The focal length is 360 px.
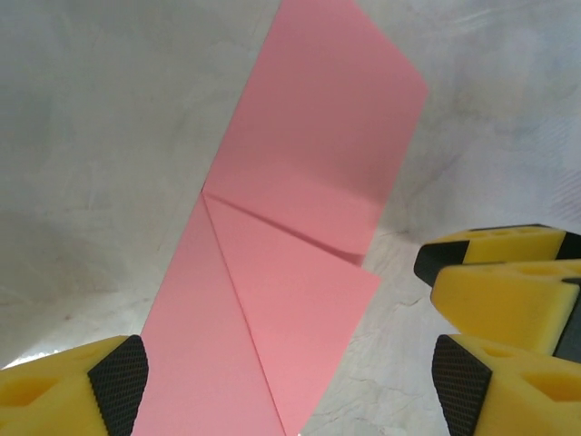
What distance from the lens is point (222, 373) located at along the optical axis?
0.470 ft

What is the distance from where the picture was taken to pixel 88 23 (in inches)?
3.63

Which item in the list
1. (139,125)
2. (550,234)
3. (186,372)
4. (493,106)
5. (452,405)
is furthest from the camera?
(493,106)

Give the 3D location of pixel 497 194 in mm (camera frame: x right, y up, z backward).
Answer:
(169, 19, -281)

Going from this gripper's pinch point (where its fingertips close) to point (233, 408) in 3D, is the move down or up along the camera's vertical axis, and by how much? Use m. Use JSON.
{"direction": "down", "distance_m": 0.045}

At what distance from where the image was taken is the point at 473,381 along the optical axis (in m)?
0.075

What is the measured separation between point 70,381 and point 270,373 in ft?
0.352

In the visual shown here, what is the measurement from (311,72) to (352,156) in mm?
44

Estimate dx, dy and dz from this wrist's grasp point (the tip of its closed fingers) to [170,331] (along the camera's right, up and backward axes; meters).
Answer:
(-0.041, -0.004, -0.032)

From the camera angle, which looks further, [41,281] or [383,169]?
[383,169]

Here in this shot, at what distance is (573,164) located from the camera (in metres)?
0.401

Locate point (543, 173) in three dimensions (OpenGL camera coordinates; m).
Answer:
(0.250, 0.044, -0.342)

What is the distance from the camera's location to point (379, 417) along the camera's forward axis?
0.232m

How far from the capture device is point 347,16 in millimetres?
147

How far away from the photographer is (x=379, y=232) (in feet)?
0.627

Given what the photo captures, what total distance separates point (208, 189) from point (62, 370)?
6.9 cm

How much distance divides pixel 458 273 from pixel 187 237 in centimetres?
9.2

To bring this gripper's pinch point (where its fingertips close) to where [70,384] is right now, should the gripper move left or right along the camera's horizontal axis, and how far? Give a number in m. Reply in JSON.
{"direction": "left", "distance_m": 0.041}

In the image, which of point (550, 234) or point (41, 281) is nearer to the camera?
point (41, 281)

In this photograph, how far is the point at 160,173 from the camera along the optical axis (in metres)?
0.112

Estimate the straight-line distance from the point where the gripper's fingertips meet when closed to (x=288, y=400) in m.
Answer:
0.094

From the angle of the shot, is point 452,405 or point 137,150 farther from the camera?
point 137,150

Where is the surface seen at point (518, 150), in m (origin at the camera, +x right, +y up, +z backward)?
(0.193, 0.057, -0.291)

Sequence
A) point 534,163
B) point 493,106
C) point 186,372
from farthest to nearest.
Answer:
point 534,163 > point 493,106 > point 186,372

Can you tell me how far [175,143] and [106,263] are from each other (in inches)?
1.68

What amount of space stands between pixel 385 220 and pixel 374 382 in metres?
0.104

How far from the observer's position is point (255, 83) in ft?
0.415
